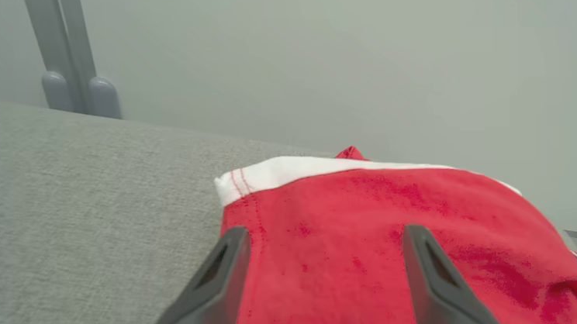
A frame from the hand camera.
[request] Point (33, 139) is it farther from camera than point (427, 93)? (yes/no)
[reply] no
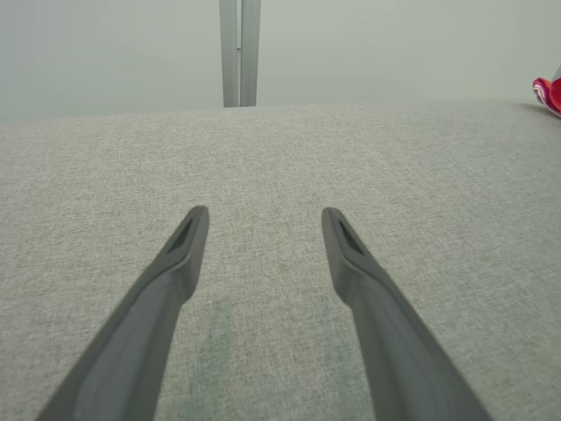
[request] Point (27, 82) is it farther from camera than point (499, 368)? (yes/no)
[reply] yes
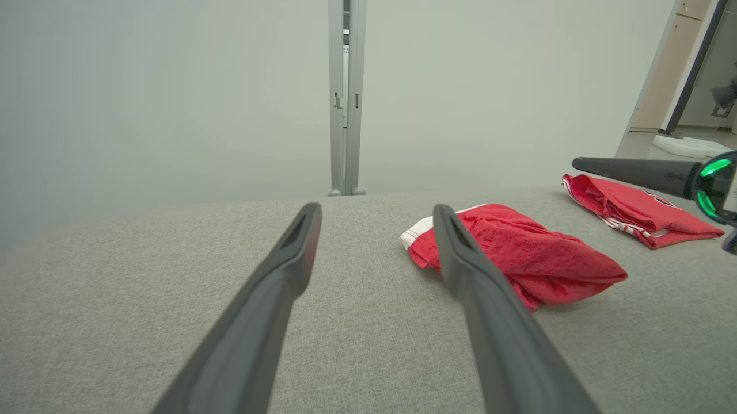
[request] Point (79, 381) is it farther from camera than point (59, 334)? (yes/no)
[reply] no
